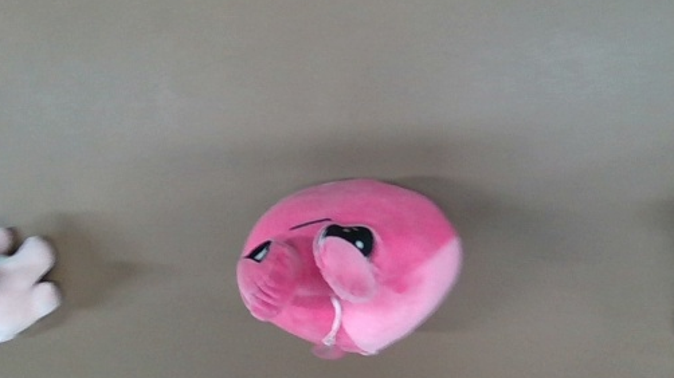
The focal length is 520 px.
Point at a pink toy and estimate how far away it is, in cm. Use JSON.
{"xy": [349, 262], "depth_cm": 33.0}
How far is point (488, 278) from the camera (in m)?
0.502
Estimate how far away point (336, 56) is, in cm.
48.7
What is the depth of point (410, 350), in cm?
53.8
